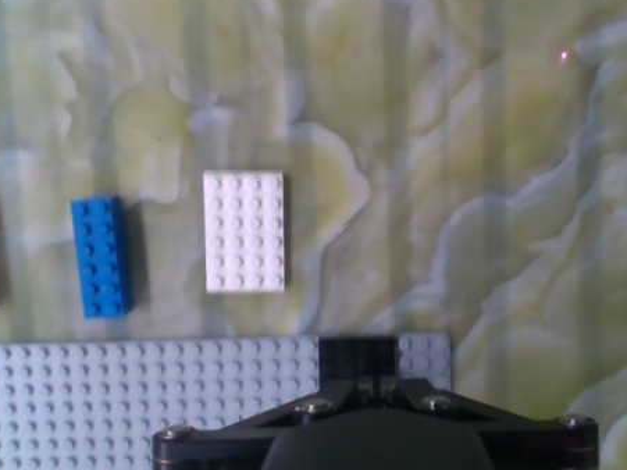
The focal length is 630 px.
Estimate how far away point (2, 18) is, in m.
0.250
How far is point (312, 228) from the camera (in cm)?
26.1
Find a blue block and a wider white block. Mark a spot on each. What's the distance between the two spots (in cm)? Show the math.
Blue block: pixel (98, 217), depth ≈ 24.9 cm
Wider white block: pixel (242, 192), depth ≈ 25.6 cm
Gap across the image ≈ 5.6 cm
Depth gap = 25.6 - 24.9 = 0.7 cm
Straight-line distance = sqrt(gap across the image^2 + depth gap^2) = sqrt(5.6^2 + 0.7^2) = 5.6 cm
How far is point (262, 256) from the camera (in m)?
0.259
